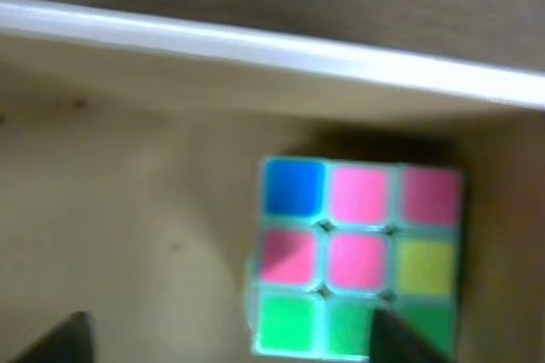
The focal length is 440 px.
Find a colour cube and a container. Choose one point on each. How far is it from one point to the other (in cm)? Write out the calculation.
Colour cube: pixel (356, 249), depth ≈ 12.2 cm
Container: pixel (30, 139), depth ≈ 18.7 cm
Difference across the image ≈ 12.4 cm
Depth difference = 18.7 − 12.2 = 6.5 cm
Straight-line distance = √(difference across the image² + depth difference²) = √(12.4² + 6.5²) = 14.0 cm
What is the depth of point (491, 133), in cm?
12.0
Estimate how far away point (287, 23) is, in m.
0.187
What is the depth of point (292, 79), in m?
0.103
